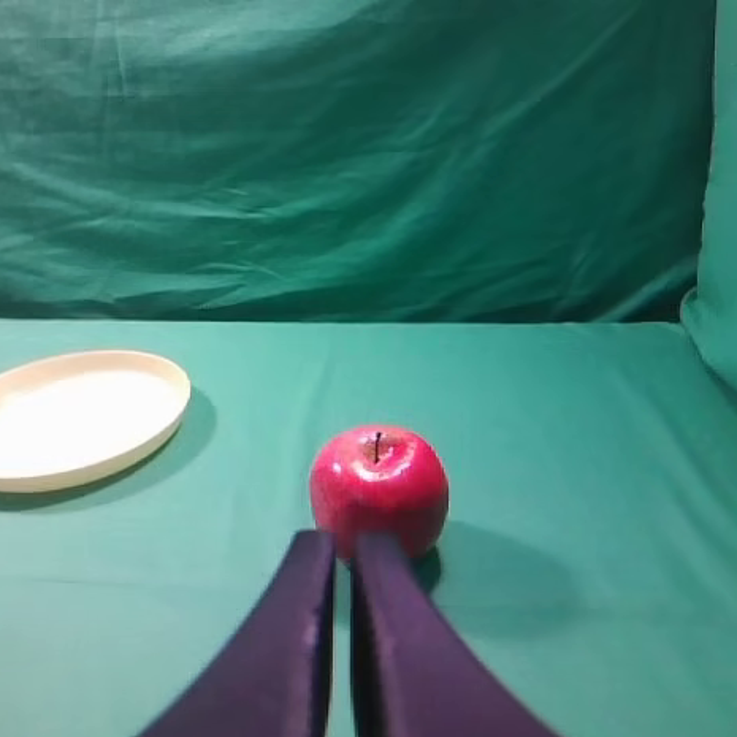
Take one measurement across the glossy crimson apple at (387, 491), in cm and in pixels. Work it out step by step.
True size ~ 7.7 cm
Endpoints: (309, 493), (449, 490)
Size in pixels = sqrt((449 - 309)**2 + (493 - 490)**2) = 140 px
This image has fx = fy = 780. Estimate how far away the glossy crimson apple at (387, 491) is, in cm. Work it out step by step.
Distance from the camera = focal length * true size / size in pixels = 780 * 7.7 / 140 = 42.9 cm
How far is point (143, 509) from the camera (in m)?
0.512
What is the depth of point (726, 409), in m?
0.567
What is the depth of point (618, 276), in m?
0.723
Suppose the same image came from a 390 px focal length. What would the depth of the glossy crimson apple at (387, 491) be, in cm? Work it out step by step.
Distance from the camera = focal length * true size / size in pixels = 390 * 7.7 / 140 = 21.4 cm
